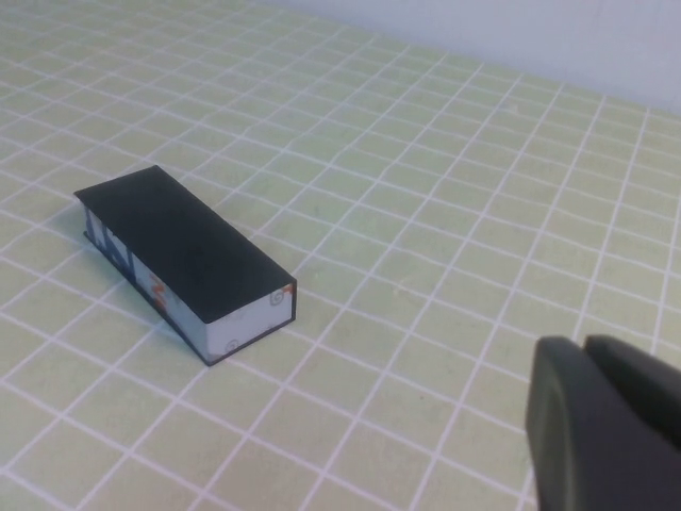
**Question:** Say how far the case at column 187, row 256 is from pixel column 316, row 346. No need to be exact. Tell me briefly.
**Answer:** About 10 cm, straight-line.

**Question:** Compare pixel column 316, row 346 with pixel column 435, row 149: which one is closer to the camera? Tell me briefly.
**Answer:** Pixel column 316, row 346.

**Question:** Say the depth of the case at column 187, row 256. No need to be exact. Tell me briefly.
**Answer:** Looks like 41 cm.

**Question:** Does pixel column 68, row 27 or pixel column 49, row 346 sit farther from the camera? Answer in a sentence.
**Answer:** It would be pixel column 68, row 27.

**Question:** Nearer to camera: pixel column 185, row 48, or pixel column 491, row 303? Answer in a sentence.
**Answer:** Pixel column 491, row 303 is nearer the lens.

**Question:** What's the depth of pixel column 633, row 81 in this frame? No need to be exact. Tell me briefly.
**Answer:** Somewhere near 70 cm.

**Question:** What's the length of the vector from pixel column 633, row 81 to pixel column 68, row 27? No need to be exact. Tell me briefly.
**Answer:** About 67 cm.

